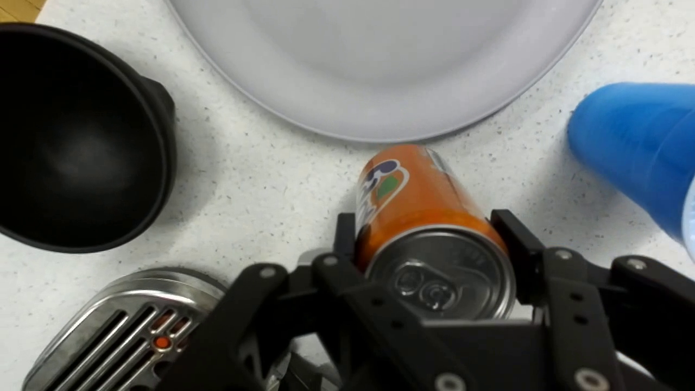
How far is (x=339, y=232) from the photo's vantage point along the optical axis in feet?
0.48

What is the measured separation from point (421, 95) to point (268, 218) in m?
0.14

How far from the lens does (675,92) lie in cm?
19.5

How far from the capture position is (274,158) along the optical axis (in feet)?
0.89

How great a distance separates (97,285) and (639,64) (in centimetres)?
40.7

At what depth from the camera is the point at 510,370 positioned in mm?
84

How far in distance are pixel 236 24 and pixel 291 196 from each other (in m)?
0.12

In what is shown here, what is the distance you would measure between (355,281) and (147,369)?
23.1 centimetres

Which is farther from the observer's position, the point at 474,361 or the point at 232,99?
the point at 232,99

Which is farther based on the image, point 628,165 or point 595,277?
point 628,165

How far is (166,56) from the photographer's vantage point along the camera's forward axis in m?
0.25

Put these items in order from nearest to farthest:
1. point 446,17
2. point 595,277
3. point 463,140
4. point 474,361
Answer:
point 474,361 → point 595,277 → point 446,17 → point 463,140

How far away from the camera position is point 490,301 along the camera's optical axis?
5.46 inches

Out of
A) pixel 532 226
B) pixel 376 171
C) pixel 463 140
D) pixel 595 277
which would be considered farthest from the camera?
pixel 532 226

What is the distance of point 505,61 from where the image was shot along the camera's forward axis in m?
0.24

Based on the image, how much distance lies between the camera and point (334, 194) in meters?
0.28

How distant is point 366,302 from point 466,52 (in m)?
0.20

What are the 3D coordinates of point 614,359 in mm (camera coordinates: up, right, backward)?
(-31, 50, -76)

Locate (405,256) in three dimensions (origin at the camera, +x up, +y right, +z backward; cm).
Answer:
(-2.1, 1.9, -13.5)

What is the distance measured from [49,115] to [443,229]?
0.23 m

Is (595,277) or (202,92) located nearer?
(595,277)

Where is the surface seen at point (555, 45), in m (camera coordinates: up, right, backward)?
(0.090, 0.123, -0.239)

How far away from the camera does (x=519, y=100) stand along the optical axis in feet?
0.85
